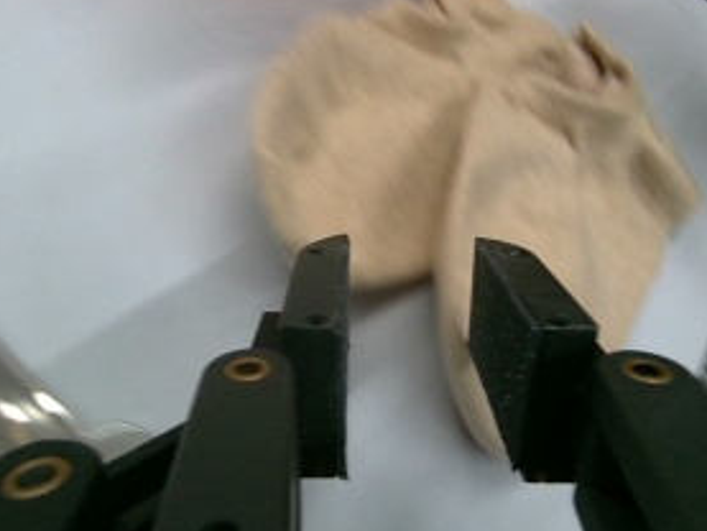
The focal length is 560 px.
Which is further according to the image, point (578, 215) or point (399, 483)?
point (578, 215)

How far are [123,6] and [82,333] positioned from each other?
0.102 metres

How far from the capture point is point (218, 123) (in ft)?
0.497

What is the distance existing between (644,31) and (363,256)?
24.2cm

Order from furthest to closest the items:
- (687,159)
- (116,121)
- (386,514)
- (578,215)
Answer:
(687,159) → (578,215) → (116,121) → (386,514)

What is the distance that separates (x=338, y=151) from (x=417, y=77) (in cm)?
4.3

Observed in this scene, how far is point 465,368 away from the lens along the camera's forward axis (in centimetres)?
12.4

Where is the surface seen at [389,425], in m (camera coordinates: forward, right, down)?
(0.124, 0.008, 0.036)

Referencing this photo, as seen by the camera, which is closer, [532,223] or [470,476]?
[470,476]

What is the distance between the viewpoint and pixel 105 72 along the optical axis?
0.480 ft

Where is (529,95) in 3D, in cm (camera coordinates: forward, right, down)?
(17.5, 5.6, -5.4)

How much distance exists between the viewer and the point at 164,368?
0.113 m

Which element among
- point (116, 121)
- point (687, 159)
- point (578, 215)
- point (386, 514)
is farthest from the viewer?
point (687, 159)

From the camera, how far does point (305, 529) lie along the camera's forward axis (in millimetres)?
107

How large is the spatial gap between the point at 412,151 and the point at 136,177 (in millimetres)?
71

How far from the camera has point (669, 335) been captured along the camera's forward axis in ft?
0.568

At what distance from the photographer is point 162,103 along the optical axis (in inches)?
5.83

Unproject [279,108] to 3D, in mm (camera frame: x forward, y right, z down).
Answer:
(137, -18, -38)

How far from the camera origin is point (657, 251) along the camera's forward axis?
183mm

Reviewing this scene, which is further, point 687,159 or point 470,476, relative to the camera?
point 687,159

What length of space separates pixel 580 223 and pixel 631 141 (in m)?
0.044

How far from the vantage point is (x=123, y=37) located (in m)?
0.155

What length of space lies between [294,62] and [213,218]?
48 mm
